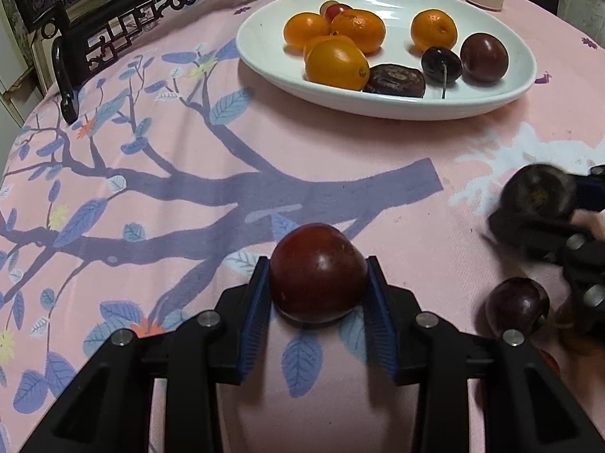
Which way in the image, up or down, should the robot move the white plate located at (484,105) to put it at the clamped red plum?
down
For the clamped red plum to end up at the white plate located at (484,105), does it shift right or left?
right
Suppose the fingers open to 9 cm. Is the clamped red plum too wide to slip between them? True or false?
False.
